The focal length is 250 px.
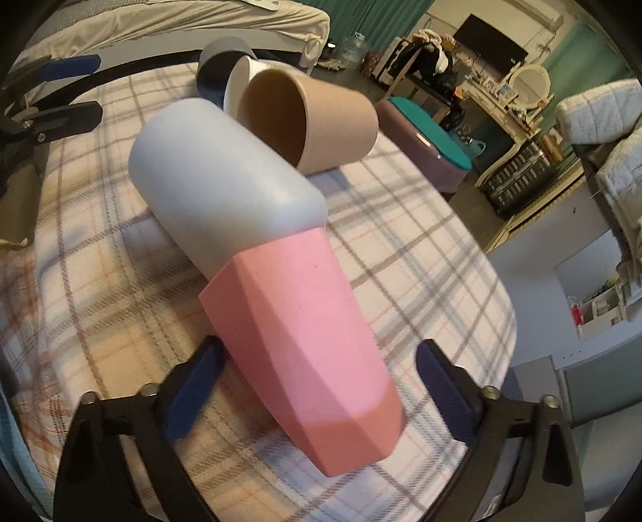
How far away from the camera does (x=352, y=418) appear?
0.248 ft

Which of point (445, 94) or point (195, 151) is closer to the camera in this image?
point (195, 151)

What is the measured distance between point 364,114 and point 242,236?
0.478ft

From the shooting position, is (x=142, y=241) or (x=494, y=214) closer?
(x=142, y=241)

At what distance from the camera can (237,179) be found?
8.7cm

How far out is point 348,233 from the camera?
18.8 cm

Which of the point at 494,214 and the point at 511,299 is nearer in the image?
the point at 511,299

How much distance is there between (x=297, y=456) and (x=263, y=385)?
6.2 centimetres

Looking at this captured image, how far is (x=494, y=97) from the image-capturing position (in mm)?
1305

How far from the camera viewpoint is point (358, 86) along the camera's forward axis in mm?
1838

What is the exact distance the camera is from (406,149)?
0.539 metres

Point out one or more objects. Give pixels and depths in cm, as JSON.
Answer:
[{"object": "plaid table", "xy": [421, 225], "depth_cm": 23.2}]

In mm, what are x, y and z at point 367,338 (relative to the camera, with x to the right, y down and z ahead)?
(18, 27, 92)

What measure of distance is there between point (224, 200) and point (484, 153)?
96.78 inches

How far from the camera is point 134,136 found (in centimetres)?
15.3

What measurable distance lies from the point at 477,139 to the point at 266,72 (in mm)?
2429

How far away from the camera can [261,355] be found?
3.18 inches

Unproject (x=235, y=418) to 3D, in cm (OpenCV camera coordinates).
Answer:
(-4.3, 7.6, 10.4)
